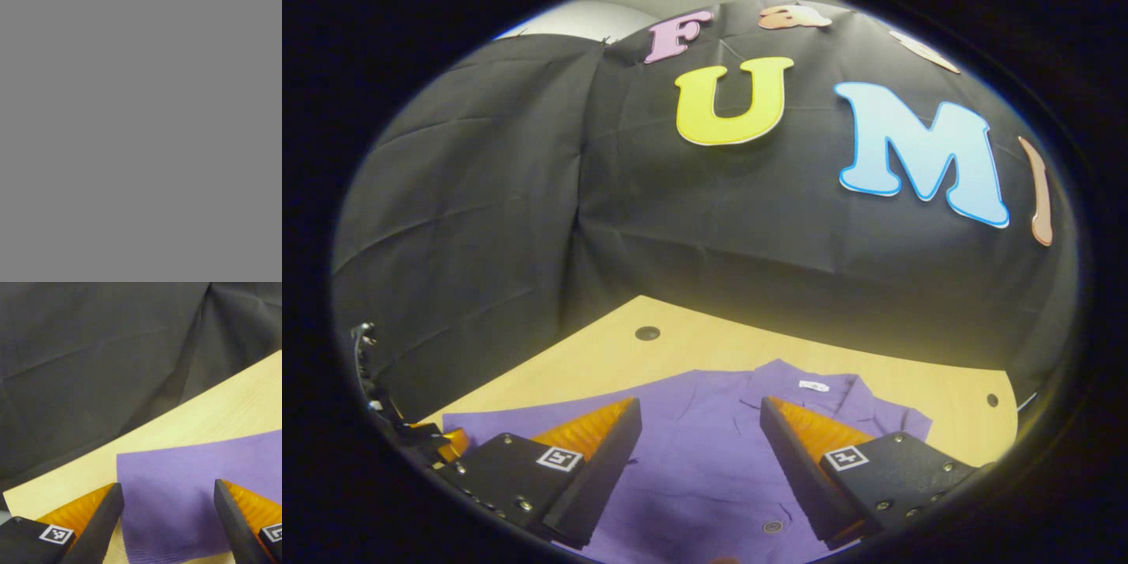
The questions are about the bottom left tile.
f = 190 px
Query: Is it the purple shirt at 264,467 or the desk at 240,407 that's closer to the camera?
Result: The purple shirt is in front.
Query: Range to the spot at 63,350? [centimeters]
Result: The camera is 52.3 centimeters from the spot at 63,350.
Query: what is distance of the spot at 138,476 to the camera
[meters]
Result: I'd estimate 0.202 meters.
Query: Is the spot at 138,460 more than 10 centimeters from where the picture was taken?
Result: yes
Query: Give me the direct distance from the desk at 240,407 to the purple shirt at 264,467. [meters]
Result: That's roughly 0.138 meters.
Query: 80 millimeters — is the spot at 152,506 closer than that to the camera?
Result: no
